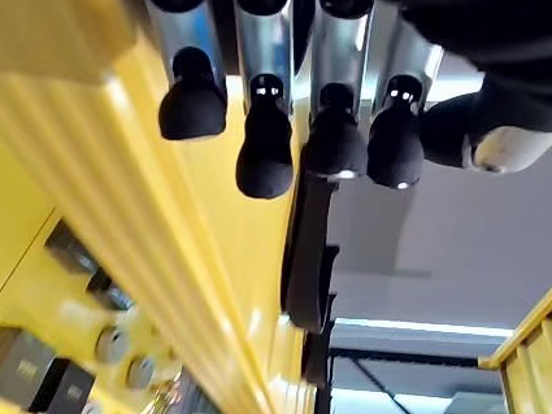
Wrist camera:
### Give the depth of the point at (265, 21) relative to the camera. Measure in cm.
9.7 centimetres

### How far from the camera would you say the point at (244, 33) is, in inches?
4.0 inches

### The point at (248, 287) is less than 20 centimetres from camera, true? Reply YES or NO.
NO

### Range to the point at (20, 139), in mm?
155 millimetres

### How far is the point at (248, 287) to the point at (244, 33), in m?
0.212 metres

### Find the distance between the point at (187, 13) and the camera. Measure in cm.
9.9 centimetres

